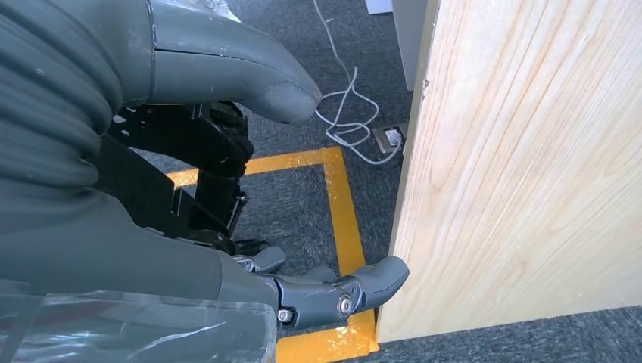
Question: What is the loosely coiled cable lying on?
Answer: The dark carpeted floor

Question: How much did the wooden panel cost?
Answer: The photo can't show what the panel cost.

Question: What's the as-the-crow-flies distance from the yellow floor marking at (x=341, y=226) to the spot at pixel (x=571, y=91)?
Answer: 80.2 centimetres

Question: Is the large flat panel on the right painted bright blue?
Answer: No, it's pale, light wood

